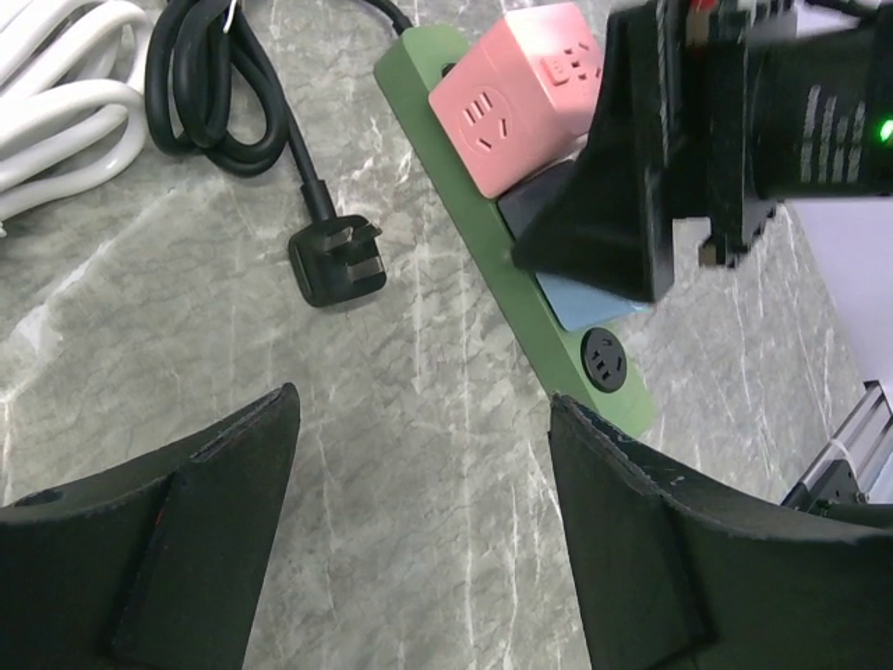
1. In this shot from the gripper camera, is the green power strip near (410, 69) aligned to within 1 inch with the direction the gripper points?
yep
2. If the goal is alignment with the pink cube near (512, 105), is the correct sideways move for the gripper right or left?
right
3. Would the fingertips overshoot the level of the pink cube near (512, 105) were the gripper moved 3 inches forward along its axis?
nope
